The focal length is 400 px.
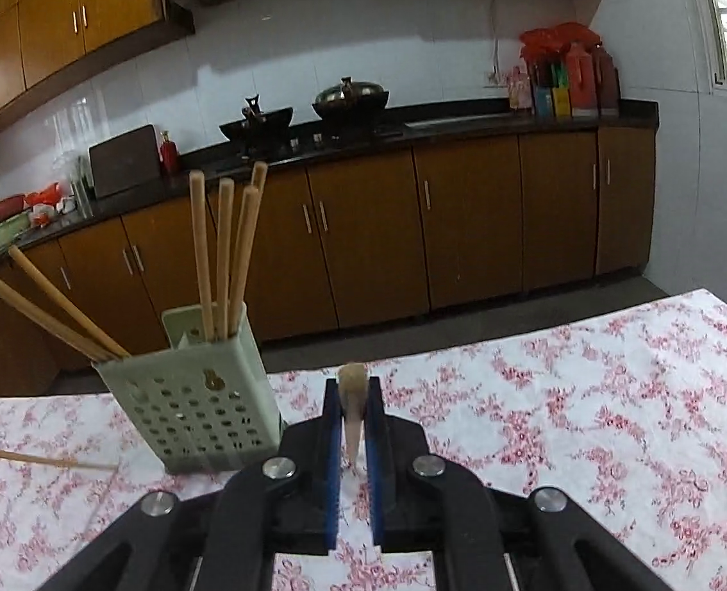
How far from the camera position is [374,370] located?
440 millimetres

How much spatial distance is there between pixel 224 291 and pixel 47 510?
13.55 inches

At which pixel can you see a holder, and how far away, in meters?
(201, 402), 0.290 meters

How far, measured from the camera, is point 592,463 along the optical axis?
27.2 centimetres

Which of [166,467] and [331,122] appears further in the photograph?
[331,122]

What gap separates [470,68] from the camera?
1.695 metres

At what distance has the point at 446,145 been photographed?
132.9cm

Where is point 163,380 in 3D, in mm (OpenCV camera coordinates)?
(-156, 66, 274)

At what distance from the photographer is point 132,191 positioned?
1.606m

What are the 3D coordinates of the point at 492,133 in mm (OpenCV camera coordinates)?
(480, -599, 1315)

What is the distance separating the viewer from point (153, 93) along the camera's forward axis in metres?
1.612

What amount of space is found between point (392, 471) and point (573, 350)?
1.344 ft

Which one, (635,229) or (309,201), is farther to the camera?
(635,229)

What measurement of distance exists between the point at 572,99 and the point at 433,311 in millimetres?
1213

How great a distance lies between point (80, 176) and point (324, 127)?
4.482 feet

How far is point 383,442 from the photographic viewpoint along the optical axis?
0.089 metres

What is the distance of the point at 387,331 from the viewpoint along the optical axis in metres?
1.650

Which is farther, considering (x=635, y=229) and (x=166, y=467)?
(x=635, y=229)
